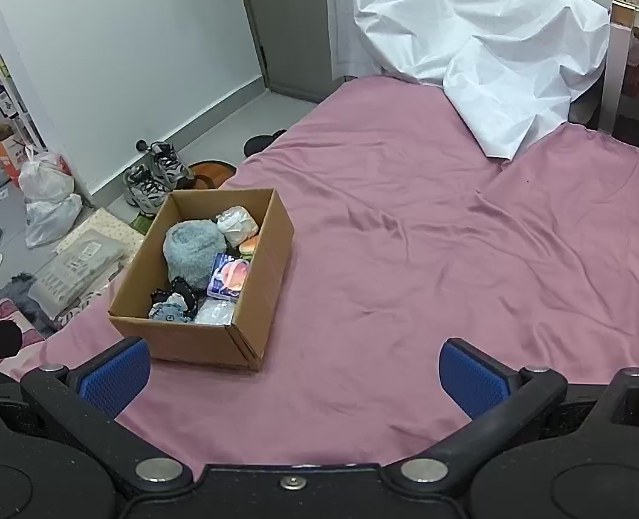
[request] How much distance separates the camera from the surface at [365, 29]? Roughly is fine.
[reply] 0.81 m or so.
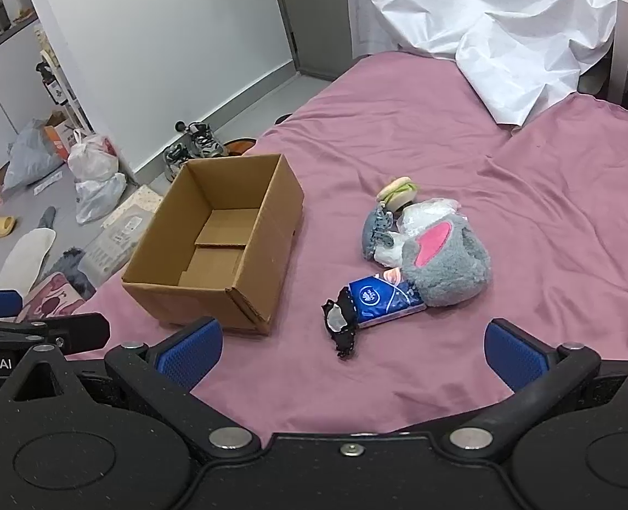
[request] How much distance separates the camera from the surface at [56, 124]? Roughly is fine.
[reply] 1.58 m or so.
